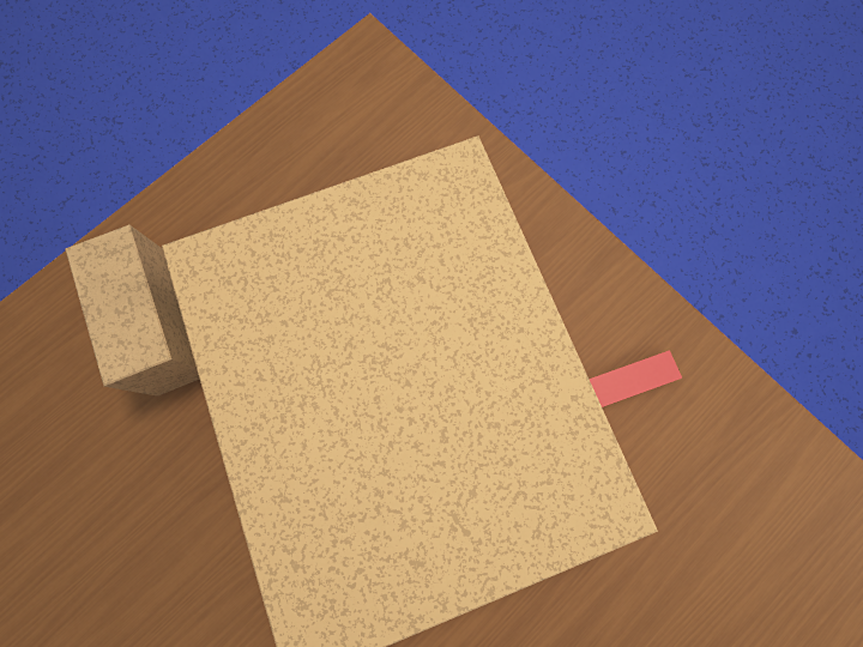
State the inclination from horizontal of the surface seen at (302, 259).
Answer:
0°
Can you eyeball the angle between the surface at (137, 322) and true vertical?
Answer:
90°
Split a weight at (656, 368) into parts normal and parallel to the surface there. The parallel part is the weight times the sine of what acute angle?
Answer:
0°
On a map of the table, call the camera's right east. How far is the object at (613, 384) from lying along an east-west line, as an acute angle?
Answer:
19°
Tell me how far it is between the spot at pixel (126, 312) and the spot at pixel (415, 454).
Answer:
17 centimetres
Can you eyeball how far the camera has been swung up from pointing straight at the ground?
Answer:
13°
